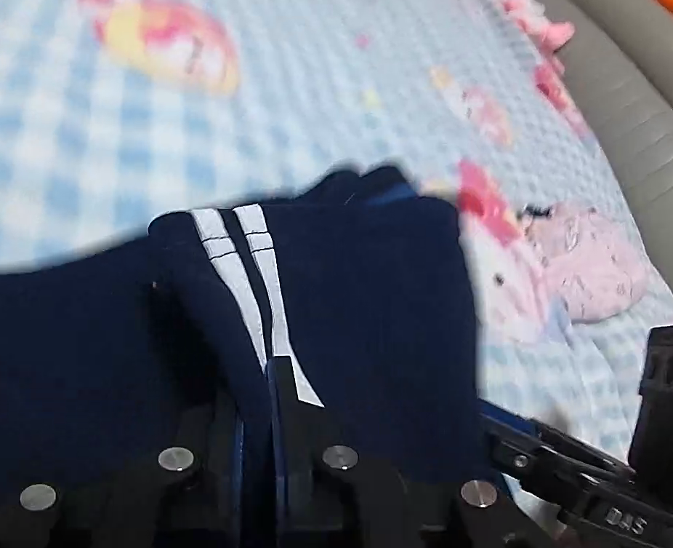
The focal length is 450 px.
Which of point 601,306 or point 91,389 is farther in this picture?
point 601,306

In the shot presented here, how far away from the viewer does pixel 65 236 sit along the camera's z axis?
0.137 m

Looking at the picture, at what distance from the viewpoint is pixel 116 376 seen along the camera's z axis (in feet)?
0.390

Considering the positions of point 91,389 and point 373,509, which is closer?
point 373,509

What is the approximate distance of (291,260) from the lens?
0.525ft

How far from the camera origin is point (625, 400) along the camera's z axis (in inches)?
15.79

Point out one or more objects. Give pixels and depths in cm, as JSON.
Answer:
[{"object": "blue checked blanket", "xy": [45, 100], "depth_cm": 15.7}, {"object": "pink garment", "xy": [590, 260], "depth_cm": 48.1}]

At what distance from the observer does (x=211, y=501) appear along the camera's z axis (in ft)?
0.229

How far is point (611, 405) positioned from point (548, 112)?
535mm

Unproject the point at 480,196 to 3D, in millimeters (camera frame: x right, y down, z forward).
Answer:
(145, -74, 428)

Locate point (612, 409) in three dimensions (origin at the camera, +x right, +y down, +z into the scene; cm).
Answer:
(28.8, 13.6, 38.3)

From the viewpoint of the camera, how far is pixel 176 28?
10.01 inches

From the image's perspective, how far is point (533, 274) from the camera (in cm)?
39.9

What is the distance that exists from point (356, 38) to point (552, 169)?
0.372 metres

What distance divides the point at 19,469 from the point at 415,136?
40.5cm

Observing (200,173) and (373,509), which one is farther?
(200,173)

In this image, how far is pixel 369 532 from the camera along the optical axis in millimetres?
61

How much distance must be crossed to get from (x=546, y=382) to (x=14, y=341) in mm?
332
